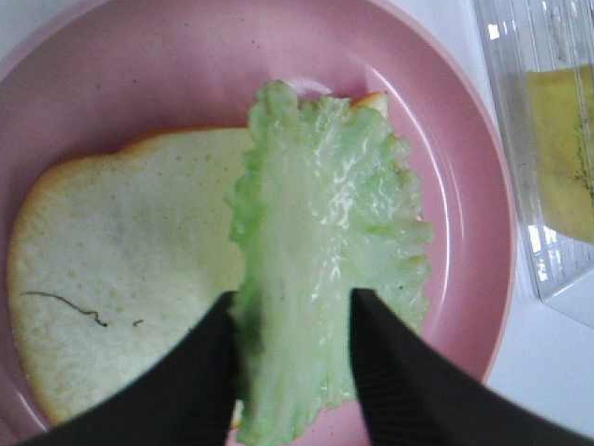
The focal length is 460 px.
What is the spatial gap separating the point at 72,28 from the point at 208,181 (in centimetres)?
5.4

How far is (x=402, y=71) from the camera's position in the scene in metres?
0.174

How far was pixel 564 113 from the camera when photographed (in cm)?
19.2

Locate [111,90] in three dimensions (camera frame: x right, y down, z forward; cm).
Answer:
(-5.7, -4.1, 14.1)

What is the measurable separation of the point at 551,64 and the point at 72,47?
0.218 m

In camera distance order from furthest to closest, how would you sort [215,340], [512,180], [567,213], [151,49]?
[512,180], [567,213], [151,49], [215,340]

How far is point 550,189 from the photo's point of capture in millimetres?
220

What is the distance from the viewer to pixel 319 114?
14.8cm

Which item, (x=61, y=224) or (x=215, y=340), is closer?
(x=215, y=340)

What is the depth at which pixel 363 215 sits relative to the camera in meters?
0.164

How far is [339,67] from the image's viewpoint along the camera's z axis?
172 mm

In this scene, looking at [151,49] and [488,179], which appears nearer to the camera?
[151,49]

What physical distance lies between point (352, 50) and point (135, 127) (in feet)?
0.271

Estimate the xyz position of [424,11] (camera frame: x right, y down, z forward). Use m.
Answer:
(0.055, -0.091, 0.196)

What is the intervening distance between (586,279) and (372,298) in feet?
0.688

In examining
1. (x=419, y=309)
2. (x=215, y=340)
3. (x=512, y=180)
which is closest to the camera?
(x=215, y=340)

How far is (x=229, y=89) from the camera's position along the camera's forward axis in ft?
0.525

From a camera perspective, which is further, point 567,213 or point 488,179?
point 567,213

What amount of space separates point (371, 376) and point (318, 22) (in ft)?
0.382

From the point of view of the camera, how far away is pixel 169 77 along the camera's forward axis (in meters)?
0.149

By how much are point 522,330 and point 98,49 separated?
0.792 ft

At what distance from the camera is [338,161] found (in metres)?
0.152

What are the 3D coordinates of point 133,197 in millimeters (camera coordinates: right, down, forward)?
(-48, -8, 135)
